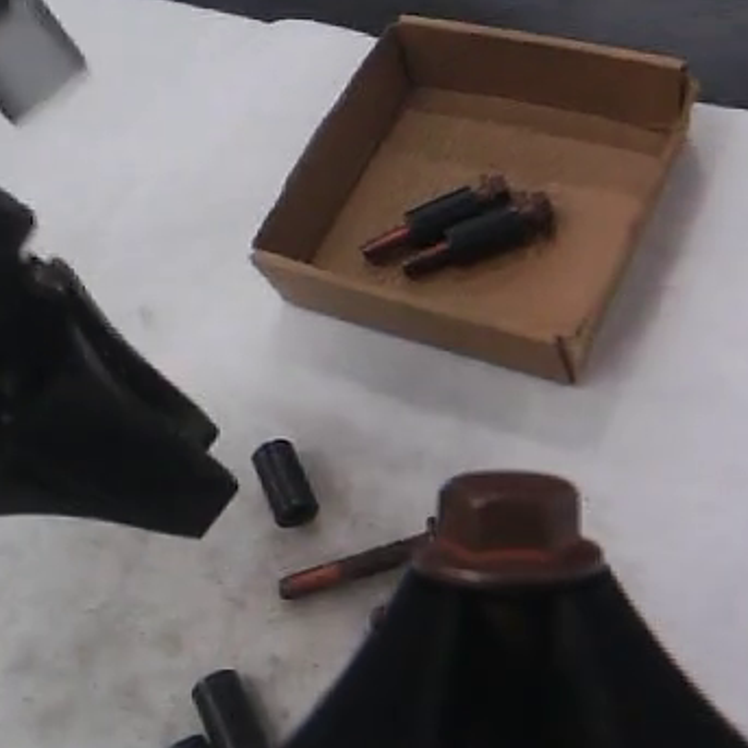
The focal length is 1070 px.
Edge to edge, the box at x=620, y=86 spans 16.3 centimeters.
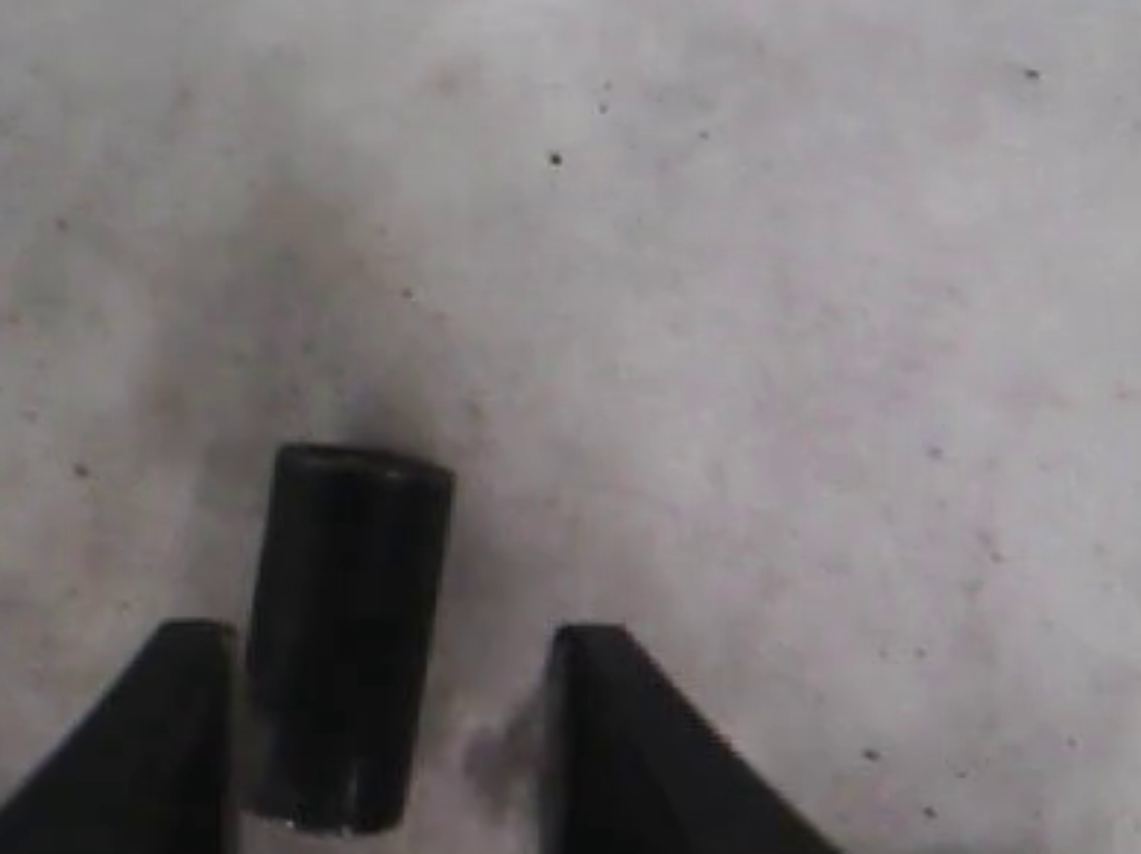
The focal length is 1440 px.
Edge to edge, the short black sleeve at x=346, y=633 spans 1.7 centimeters.
